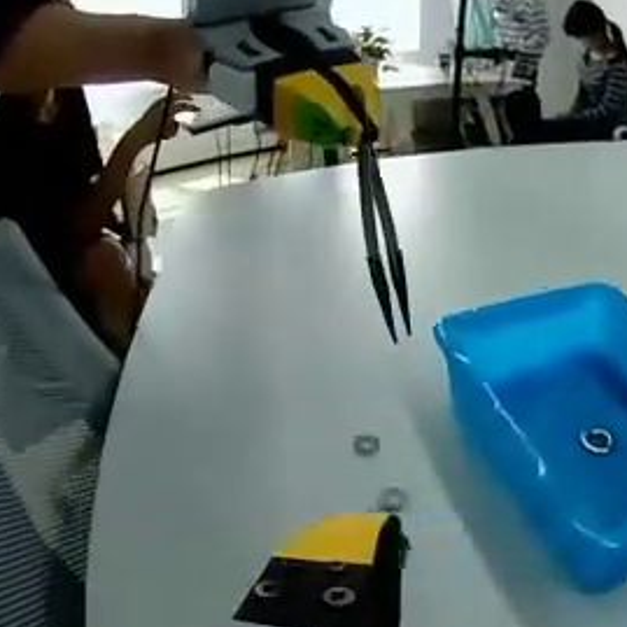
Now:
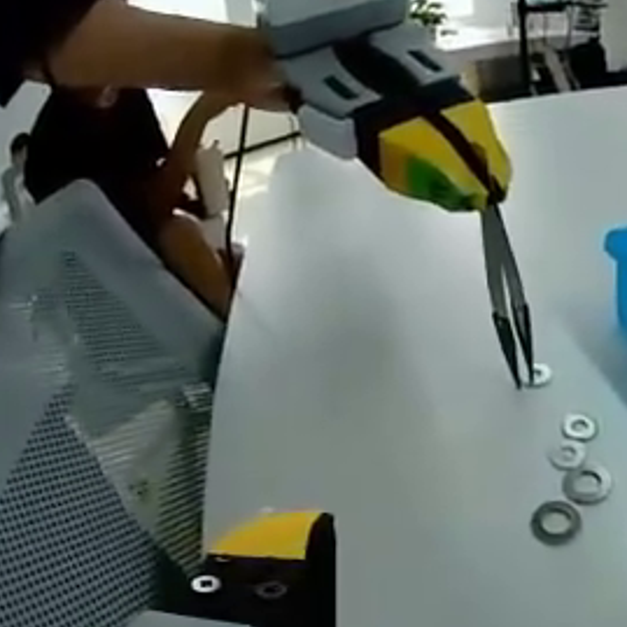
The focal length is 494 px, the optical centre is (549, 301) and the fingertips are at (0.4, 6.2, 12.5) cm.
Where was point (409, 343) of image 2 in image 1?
[277, 399]
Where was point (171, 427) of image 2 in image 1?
[68, 461]
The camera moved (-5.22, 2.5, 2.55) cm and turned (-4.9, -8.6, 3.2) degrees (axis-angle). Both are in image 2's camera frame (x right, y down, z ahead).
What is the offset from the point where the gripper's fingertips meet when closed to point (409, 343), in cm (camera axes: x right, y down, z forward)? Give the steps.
Same point in image 1: (277, 399)
Lens distortion: too large to triangulate
Estimated depth ≈ 28.0 cm
Right of the camera ≈ -8.2 cm
Down from the camera ≈ 2.5 cm
From the fingertips = (right, down, depth) - fingertips = (-8.2, 2.5, 28.0) - (0.4, 6.2, 12.5) = (-8.6, -3.7, 15.5) cm
Is that point where the fingertips would close? no
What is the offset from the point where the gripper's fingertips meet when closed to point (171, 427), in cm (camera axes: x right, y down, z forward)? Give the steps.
Same point in image 1: (68, 461)
Lens distortion: too large to triangulate
Estimated depth ≈ 22.5 cm
Right of the camera ≈ -22.7 cm
Down from the camera ≈ 7.6 cm
From the fingertips = (right, down, depth) - fingertips = (-22.7, 7.6, 22.5) - (0.4, 6.2, 12.5) = (-23.1, 1.4, 10.0) cm
Is that point where the fingertips would close? no
